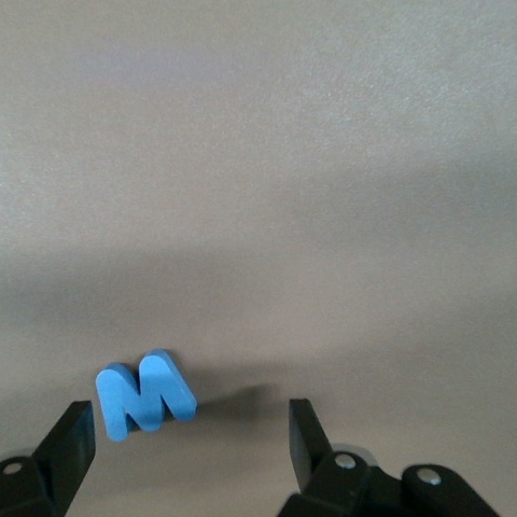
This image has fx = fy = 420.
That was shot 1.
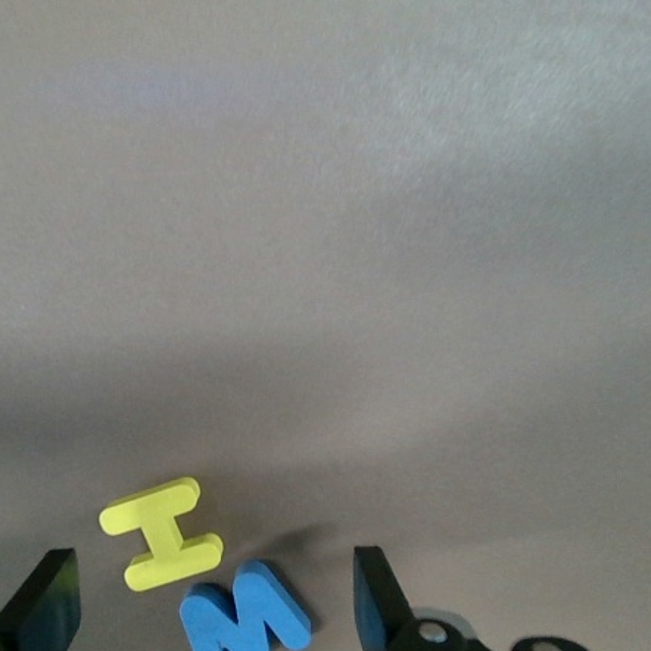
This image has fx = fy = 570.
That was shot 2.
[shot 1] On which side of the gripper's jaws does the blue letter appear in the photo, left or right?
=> left
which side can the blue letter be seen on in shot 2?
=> left
